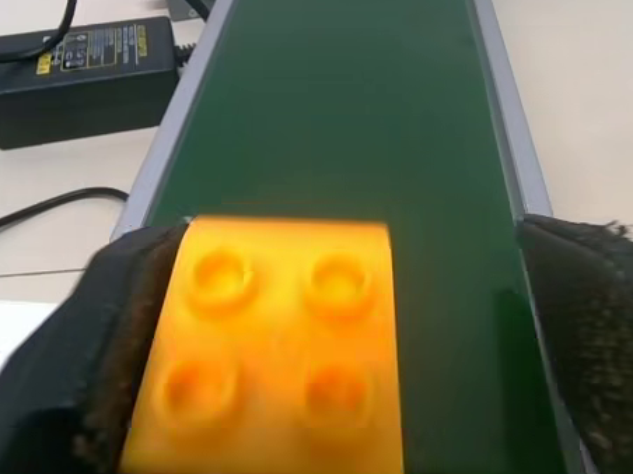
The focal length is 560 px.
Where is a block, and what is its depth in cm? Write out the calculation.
Location: (269, 355)
Opposite edges: (146, 367), (397, 367)
Span in pixels = 397 - 146 = 251 px
Actual span ≈ 3.3 cm
Distance = focal length * actual span / span in pixels = 560 * 3.3 / 251 = 7.4 cm
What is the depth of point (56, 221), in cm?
22.0
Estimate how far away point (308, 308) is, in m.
0.078
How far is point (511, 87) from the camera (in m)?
0.156
